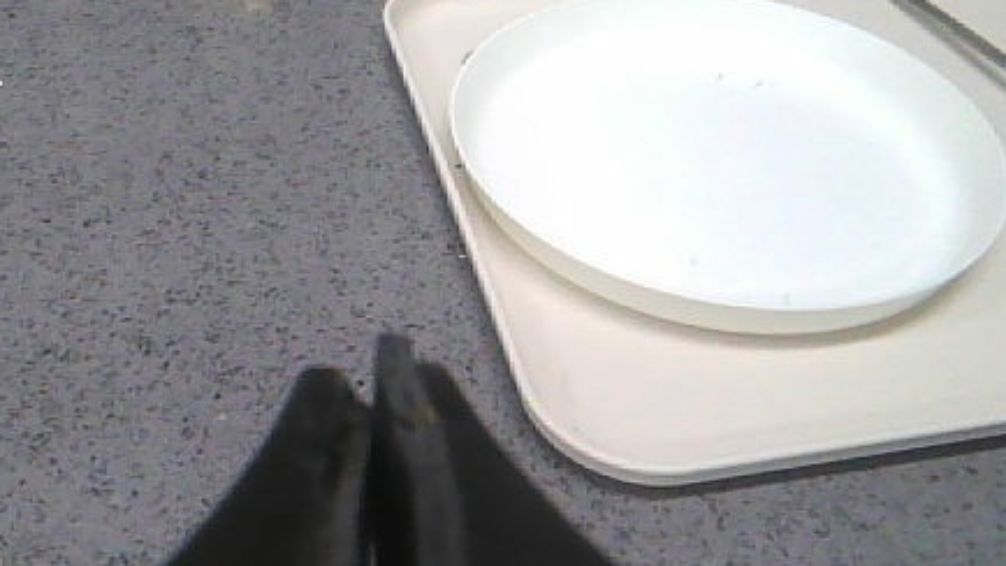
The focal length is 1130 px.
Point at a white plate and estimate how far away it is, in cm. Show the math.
Location: (729, 163)
Opposite edges: (451, 106), (1005, 217)
Apparent size = √((1005 - 451)² + (217 - 106)²) = 565 px
Actual size ≈ 18.3 cm
Depth = focal length × actual size / apparent size = 1130 × 18.3 / 565 = 36.6 cm
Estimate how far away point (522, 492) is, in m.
0.091
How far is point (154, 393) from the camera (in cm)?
32.5
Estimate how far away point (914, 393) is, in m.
0.324
